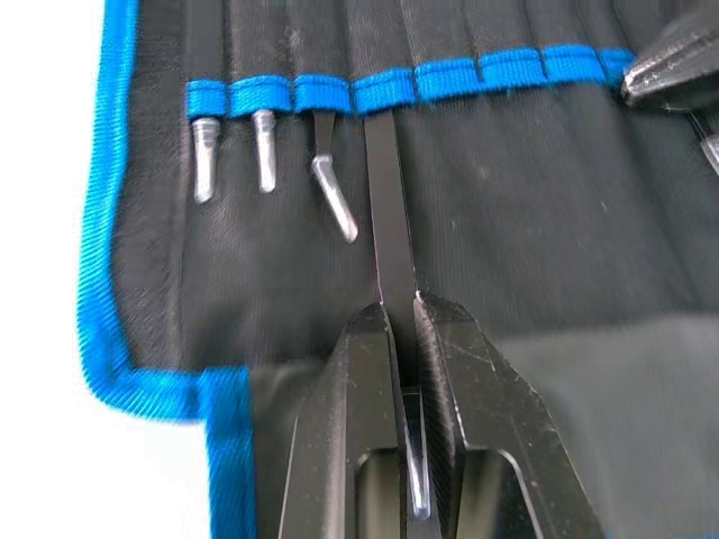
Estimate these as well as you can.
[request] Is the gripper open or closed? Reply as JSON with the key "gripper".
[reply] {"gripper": "closed"}
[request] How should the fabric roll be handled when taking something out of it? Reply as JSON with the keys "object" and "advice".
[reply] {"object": "fabric roll", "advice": "Keep the fabric flat and steady, and pull the item straight out of its loop so the stitching isn't strained."}
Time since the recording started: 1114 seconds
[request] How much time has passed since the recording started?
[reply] 1114 seconds
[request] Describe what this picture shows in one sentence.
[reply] A dark gripper has its jaws around a slim black tool with a silver tip, one of several held in a black fabric tool roll with bright blue trim.
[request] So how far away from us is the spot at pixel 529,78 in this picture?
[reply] Approximately 129 millimetres.
